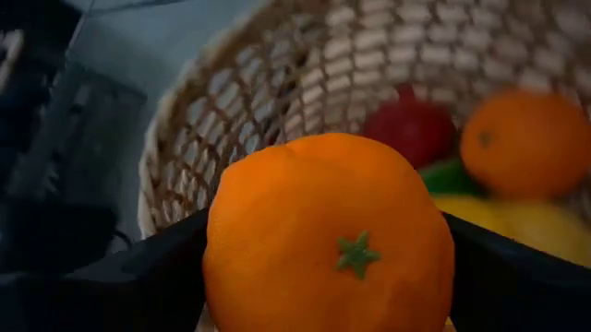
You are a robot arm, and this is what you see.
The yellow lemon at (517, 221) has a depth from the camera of 19.5 cm.
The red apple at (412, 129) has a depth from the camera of 24.7 cm.
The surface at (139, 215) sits 14.1 cm from the camera.
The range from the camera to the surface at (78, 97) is 219.8 cm.
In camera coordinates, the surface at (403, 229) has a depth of 6.9 cm.
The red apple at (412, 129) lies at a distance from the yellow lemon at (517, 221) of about 9.9 cm.
